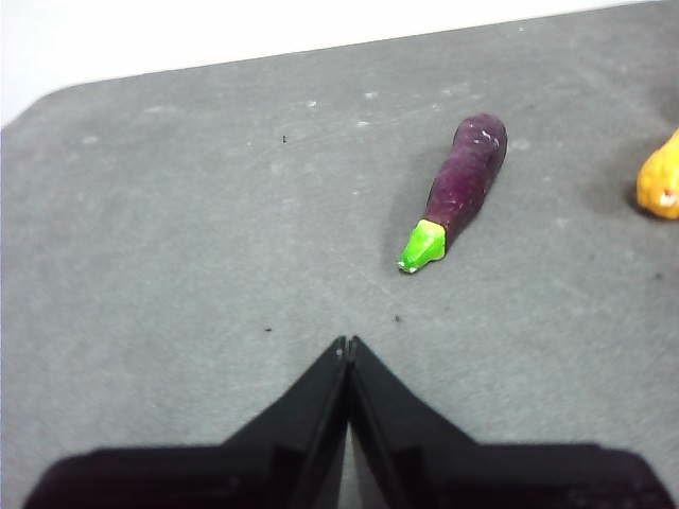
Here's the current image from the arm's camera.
**Question:** Give me the range from the camera to the eggplant at (458, 187). (in metres)
**Answer:** Approximately 0.313m

**Question:** Is the corn at (660, 181) more remote from the camera than the spot at pixel (207, 45)?
**Answer:** No

**Question:** what's the real distance the corn at (660, 181) to the spot at pixel (264, 132)
(in metres)
**Answer:** Approximately 0.345m

**Question:** Quick one: the spot at pixel (617, 198) nearer the lens than the spot at pixel (469, 396)?
**Answer:** No

**Question:** distance camera the spot at pixel (240, 88)
(in metres)
**Answer:** Approximately 0.599m

**Question:** Distance of the spot at pixel (264, 132) from the lens in metres?
**Answer:** Approximately 0.488m

